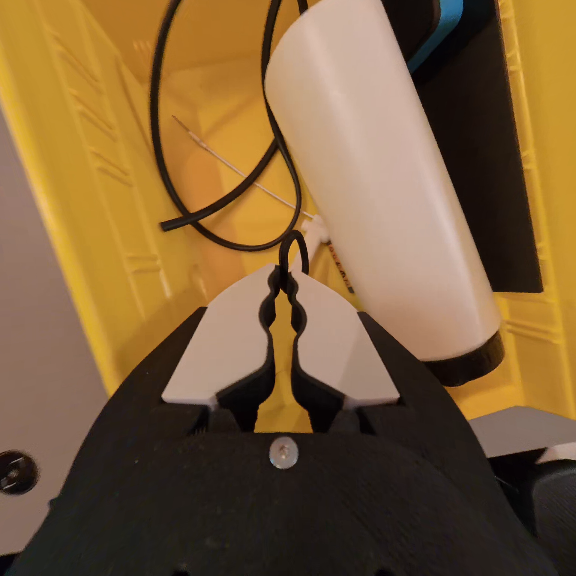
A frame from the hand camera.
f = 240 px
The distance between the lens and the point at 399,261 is 5 inches.
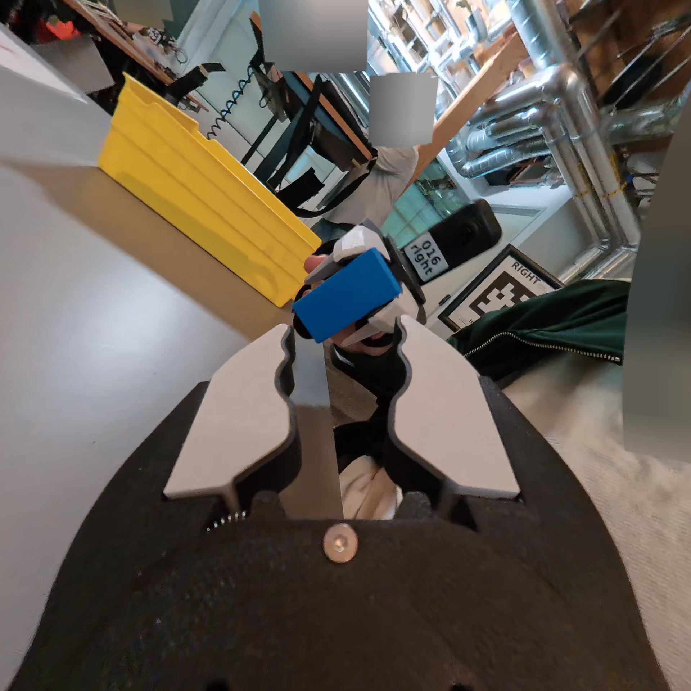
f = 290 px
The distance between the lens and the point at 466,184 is 160 inches.
